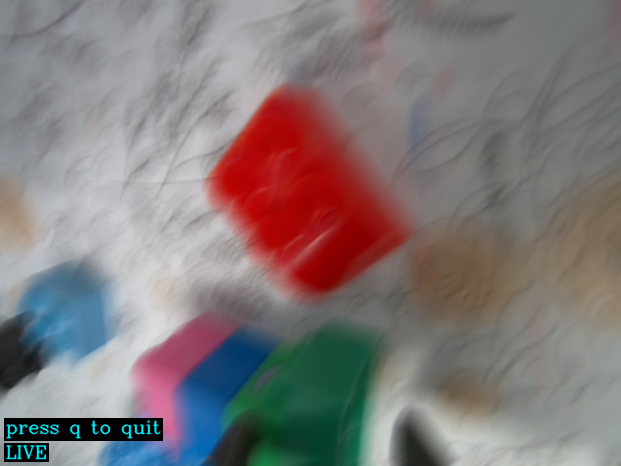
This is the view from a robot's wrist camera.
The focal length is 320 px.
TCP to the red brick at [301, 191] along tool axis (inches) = 0.4
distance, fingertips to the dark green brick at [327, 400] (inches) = 0.6
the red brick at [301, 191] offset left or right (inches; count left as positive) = 0.2
